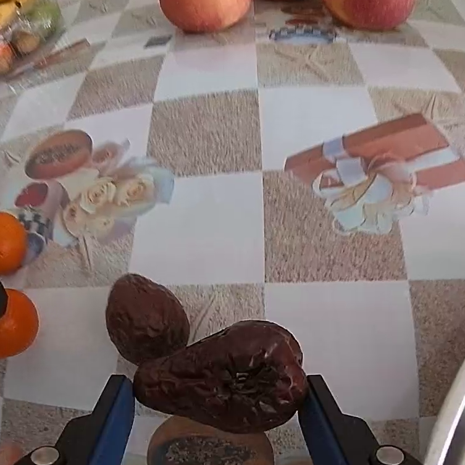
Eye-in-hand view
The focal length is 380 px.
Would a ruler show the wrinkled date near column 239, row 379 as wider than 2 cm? yes
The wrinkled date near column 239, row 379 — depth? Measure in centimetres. 11 cm
